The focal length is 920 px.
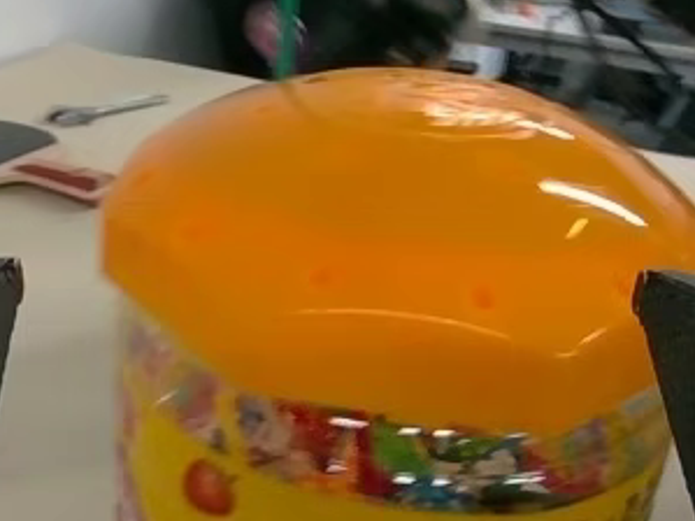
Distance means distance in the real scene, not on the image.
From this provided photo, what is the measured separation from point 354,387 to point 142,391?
62mm

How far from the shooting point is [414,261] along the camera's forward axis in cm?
16.0

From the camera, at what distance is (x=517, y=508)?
0.17m

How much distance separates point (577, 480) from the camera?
0.18 m

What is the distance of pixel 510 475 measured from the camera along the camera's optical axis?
0.557ft

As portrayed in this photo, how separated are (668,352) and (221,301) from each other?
0.278ft

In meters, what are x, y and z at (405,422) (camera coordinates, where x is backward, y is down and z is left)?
(-0.163, 0.028, -0.010)

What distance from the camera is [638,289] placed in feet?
0.37

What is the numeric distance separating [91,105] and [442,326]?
0.77 meters

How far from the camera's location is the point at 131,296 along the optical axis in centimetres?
19.1

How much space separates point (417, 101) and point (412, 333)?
2.31 inches

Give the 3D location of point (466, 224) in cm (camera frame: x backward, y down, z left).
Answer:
(-16.6, -0.7, -2.1)

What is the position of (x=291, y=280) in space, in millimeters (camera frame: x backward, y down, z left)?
(-160, 3, 10)

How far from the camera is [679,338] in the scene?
100mm

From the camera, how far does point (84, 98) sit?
0.88 metres

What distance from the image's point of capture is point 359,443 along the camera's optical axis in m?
0.17
